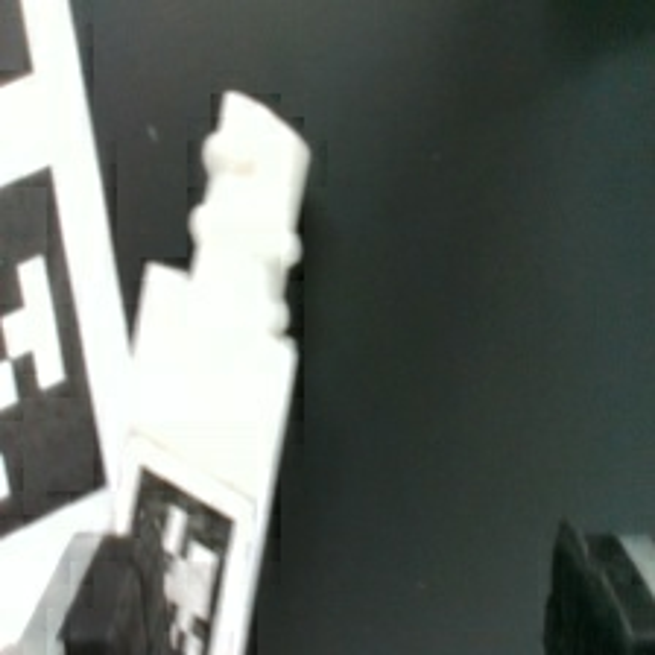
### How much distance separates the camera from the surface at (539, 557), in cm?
Maybe 13.0 cm.

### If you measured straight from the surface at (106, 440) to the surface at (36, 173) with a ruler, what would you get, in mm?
Roughly 42 mm in a straight line.

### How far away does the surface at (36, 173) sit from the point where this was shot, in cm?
Estimated at 11.7 cm.

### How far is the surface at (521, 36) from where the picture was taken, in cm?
Depth: 12.6 cm.

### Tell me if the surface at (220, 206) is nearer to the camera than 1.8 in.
no

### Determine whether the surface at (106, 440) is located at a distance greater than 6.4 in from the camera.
no

